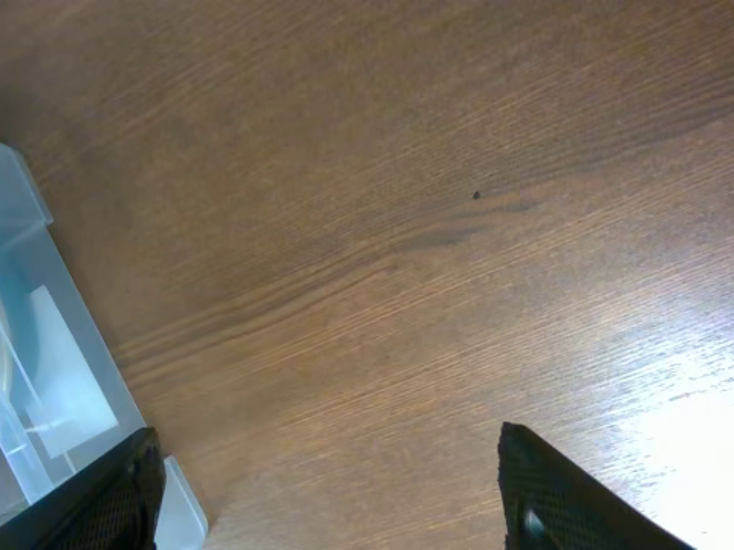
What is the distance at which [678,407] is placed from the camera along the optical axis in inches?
13.23

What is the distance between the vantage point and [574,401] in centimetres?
34.1

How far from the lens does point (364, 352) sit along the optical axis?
34.9 centimetres

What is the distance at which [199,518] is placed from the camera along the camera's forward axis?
1.208 feet

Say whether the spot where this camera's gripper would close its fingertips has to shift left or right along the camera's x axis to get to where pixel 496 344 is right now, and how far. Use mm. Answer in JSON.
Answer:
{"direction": "right", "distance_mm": 95}

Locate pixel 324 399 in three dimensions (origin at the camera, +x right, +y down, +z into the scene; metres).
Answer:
(-0.031, 0.089, 0.354)

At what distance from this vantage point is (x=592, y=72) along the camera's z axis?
32.4 cm

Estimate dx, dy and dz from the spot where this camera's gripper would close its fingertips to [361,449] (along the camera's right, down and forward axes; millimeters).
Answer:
(5, 90, 261)

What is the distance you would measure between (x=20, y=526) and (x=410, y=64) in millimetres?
331

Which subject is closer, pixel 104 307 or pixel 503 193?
pixel 503 193

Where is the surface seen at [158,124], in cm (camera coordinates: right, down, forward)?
(-15.2, -11.0, 34.8)

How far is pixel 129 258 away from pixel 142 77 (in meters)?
0.134

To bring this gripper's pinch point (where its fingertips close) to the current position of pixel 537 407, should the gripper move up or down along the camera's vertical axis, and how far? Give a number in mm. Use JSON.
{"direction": "down", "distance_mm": 54}

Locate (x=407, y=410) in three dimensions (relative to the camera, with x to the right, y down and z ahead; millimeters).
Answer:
(27, 94, 350)

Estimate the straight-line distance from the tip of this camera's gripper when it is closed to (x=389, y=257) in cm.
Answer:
25.4

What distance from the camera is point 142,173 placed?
35.2cm

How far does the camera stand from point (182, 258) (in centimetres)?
35.4

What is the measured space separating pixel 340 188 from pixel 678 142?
0.212 metres

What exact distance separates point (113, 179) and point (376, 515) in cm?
31.3

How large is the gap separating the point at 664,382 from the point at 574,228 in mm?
115

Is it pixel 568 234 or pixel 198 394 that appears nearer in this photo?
pixel 568 234

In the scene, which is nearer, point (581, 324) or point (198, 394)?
point (581, 324)

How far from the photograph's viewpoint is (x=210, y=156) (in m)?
0.347

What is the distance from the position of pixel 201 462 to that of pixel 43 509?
0.335m

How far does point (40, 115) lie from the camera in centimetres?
35.5
